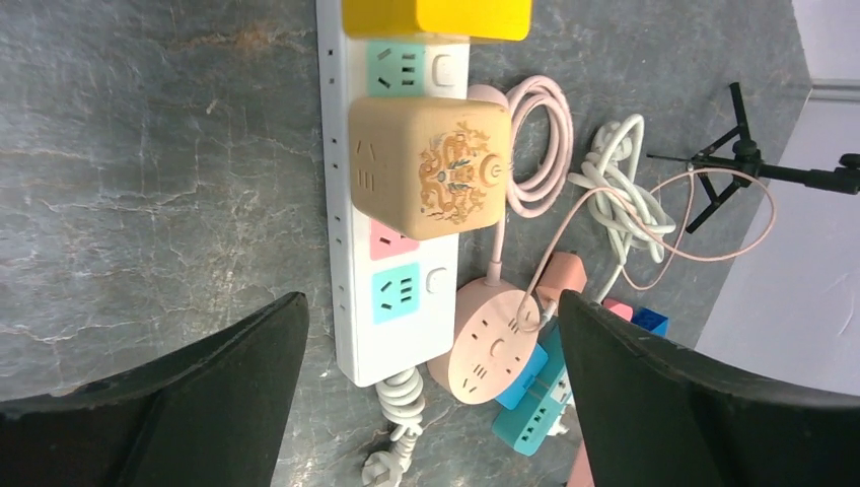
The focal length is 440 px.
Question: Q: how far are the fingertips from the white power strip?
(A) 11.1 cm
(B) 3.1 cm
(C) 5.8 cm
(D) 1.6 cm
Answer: (A) 11.1 cm

